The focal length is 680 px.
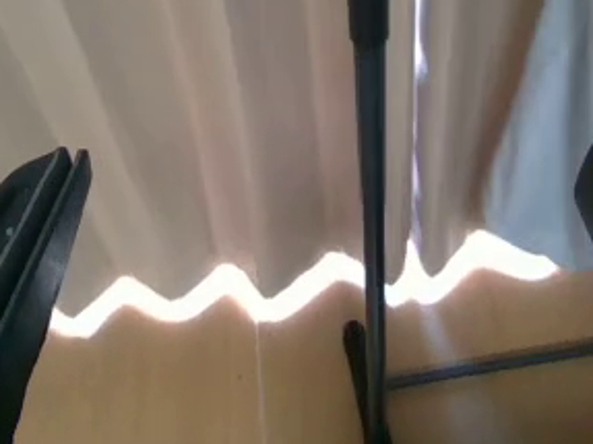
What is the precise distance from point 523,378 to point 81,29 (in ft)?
2.537

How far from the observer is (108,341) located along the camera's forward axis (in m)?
1.126

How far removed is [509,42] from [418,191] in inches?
10.30

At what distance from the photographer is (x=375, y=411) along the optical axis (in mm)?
879

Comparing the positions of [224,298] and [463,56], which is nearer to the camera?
[463,56]

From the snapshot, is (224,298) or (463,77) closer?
(463,77)

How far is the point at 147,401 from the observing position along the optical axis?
1058 mm

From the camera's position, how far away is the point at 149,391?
1.066 metres

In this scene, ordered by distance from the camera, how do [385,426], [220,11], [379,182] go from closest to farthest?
[379,182]
[220,11]
[385,426]

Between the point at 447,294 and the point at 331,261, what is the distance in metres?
0.196

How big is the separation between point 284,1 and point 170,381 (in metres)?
0.630

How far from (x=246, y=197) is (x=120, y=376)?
1.262 ft

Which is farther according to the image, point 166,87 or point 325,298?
point 325,298

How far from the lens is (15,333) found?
0.366ft

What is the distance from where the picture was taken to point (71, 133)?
0.850 meters

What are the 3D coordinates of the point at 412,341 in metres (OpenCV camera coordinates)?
(0.178, 0.185, 1.062)

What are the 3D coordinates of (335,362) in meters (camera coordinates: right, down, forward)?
(0.058, 0.216, 1.058)

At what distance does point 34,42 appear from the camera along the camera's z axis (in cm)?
73.5

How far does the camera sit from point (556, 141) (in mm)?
713

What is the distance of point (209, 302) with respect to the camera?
114.5cm

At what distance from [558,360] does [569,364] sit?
1.5cm

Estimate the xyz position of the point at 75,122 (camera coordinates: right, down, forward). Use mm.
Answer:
(-279, -126, 832)

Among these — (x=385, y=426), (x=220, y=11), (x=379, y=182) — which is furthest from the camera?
(x=385, y=426)
